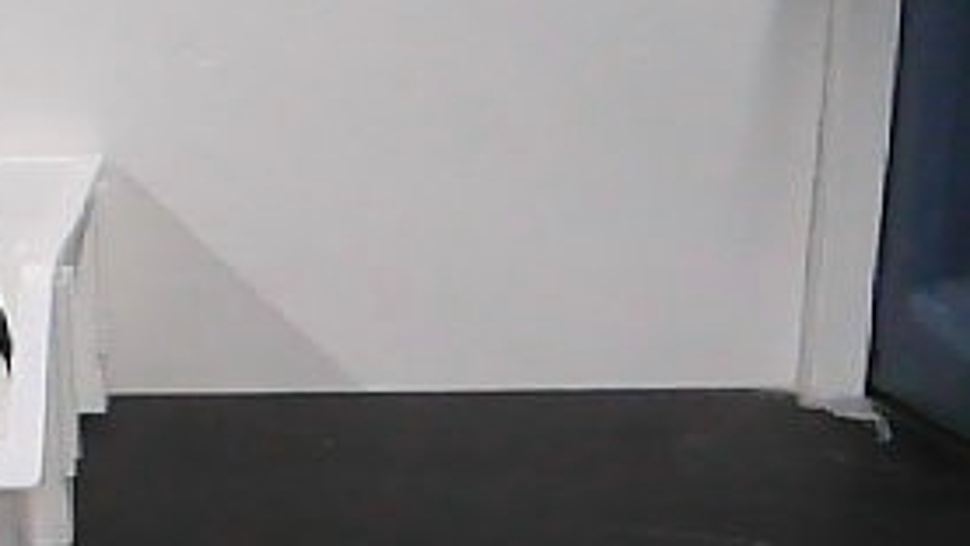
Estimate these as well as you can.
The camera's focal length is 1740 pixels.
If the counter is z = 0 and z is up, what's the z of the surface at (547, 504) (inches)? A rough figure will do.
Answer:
Approximately 0 inches.
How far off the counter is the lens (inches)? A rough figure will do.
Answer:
Approximately 11 inches.
